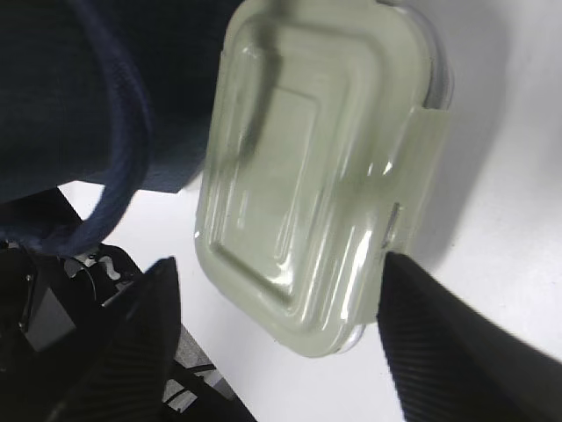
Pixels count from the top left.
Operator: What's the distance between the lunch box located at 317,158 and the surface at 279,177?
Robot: approx. 23 mm
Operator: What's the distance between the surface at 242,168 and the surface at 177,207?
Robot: approx. 167 mm
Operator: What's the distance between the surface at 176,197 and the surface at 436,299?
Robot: approx. 291 mm
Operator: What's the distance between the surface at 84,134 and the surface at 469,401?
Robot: approx. 188 mm
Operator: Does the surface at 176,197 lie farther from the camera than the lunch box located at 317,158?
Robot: yes
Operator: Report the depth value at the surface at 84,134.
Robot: approx. 200 mm
